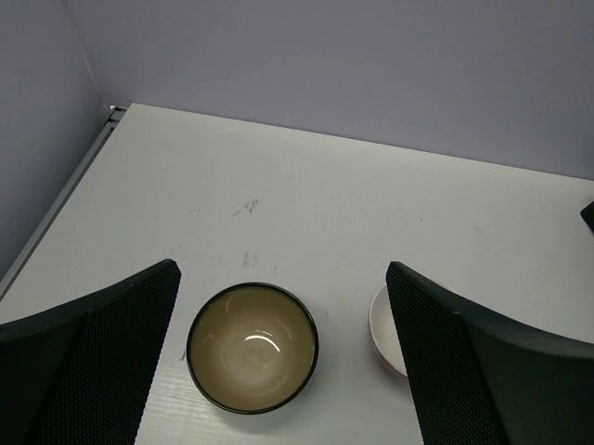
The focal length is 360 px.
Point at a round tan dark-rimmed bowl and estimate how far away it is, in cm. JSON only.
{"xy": [252, 347], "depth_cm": 38.8}
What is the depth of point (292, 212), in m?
0.514
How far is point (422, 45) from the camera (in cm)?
47.1
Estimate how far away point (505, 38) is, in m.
0.447
